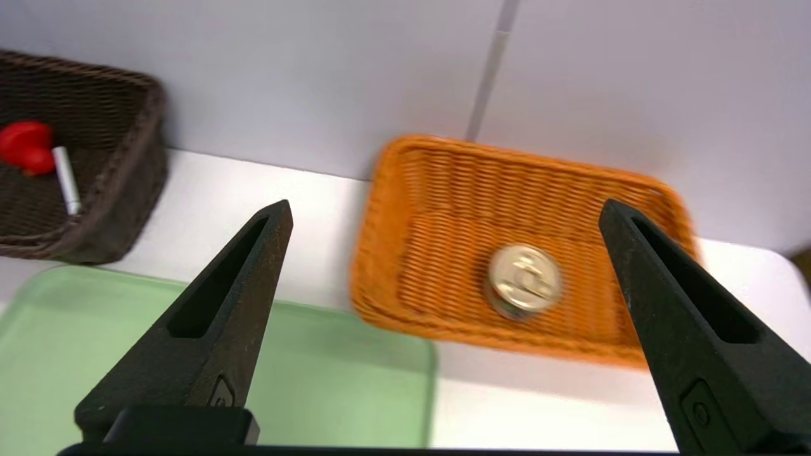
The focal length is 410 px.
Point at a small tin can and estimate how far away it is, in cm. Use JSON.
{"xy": [524, 280], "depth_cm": 38.6}
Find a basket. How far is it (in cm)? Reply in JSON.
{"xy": [466, 198], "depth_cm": 44.9}
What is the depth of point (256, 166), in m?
0.490
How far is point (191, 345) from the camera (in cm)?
7.0
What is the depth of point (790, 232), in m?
0.458
